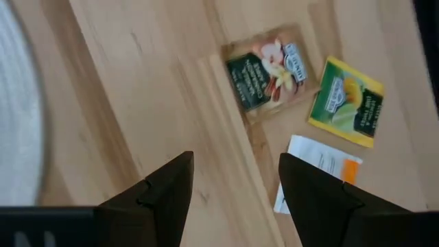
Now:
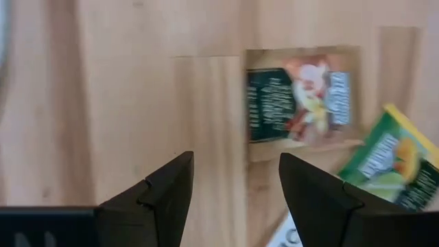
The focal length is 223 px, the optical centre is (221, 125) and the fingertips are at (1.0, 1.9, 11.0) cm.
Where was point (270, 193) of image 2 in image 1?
[270, 146]
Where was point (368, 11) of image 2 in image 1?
out of view
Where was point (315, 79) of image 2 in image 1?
[275, 53]
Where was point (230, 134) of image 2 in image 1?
[228, 112]
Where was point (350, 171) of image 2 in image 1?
[319, 111]
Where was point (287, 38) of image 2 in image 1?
[246, 30]
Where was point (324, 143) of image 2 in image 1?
[294, 97]
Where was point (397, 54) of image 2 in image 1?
[324, 20]
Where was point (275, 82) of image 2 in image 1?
[248, 64]
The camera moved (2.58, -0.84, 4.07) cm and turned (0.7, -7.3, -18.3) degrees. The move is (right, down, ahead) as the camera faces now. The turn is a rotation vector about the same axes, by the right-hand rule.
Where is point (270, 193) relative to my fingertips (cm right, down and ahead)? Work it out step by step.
Same point in image 1: (270, 146)
Lens distortion: small
Corrected for the turn = (270, 146) rotated by (-0.7, 7.3, 18.3) degrees = (290, 169)
Shift in y = 169 − 193 = -24 px
Pixels from centre = 169 − 125 = 44 px
Depth = (focal length × move down − pixels from centre × move ahead) / shift = (223 × (-0.84) − 44 × 4.07) / (-24) = (-187.32 − 179.08) / (-24) = -366.4 / (-24) = 15.3 cm
Right of the camera = (x − centre x) × depth / focal length = (270 − 221) × 15.3 / 223 = 3.4 cm
Down from the camera = (y − centre y) × depth / focal length = (193 − 125) × 15.3 / 223 = 4.7 cm
Offset = (right, down, depth) − fingertips = (3.4, 4.7, 15.3) − (1.0, 1.9, 11.0) = (2.4, 2.8, 4.3) cm
Between the fingers? no
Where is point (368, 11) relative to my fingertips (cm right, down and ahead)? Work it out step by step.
Same point in image 1: out of view, so can't triangulate
Depth by eye ≈ 14.6 cm
Right of the camera ≈ 9.8 cm
Down from the camera ≈ -7.6 cm
Offset = (right, down, depth) − fingertips = (9.8, -7.6, 14.6) − (1.0, 1.9, 11.0) = (8.8, -9.5, 3.6) cm
Between the fingers? no
